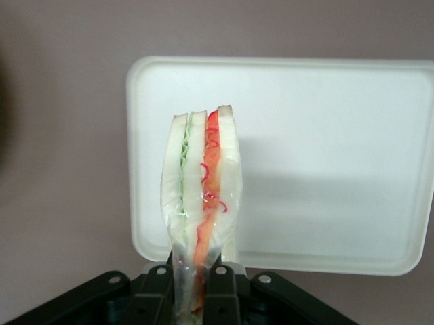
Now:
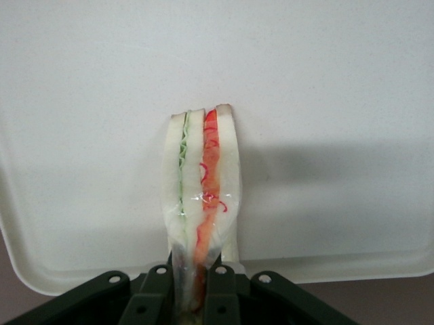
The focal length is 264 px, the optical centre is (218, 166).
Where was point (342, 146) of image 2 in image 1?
[357, 188]
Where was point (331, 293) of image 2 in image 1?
[338, 282]
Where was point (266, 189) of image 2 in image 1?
[306, 208]
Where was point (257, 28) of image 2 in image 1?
[316, 113]
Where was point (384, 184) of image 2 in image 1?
[379, 215]
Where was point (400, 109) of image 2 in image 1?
[394, 171]
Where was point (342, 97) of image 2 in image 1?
[360, 159]
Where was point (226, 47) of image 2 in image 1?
[296, 121]
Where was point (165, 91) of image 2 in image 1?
[255, 140]
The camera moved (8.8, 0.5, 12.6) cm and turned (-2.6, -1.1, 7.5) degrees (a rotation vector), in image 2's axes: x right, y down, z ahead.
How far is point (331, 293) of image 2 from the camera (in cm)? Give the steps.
In image 1: (338, 282)
Lens distortion: small
Without the rotation = (338, 282) rotated by (2.6, 1.1, -7.5) degrees = (355, 252)
Parallax in y = 252 − 293 = -41 px
Pixels from centre = 252 − 166 = 86 px
Depth = (focal length × move down − pixels from centre × move ahead) ÷ parallax = (264 × 0.5 − 86 × 12.6) ÷ (-41) = (132 − 1083.6) ÷ (-41) = -951.6 ÷ (-41) = 23.2 cm
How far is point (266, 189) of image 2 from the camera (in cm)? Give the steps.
In image 1: (306, 208)
Lens distortion: small
Without the rotation = (306, 208) rotated by (2.6, 1.1, -7.5) degrees = (315, 184)
Parallax in x = 315 − 266 = 49 px
Pixels from centre = 315 − 218 = 97 px
Depth = (focal length × move right − pixels from centre × move ahead) ÷ parallax = (264 × 8.8 − 97 × 12.6) ÷ 49 = (2323.2 − 1222.2) ÷ 49 = 1101 ÷ 49 = 22.5 cm
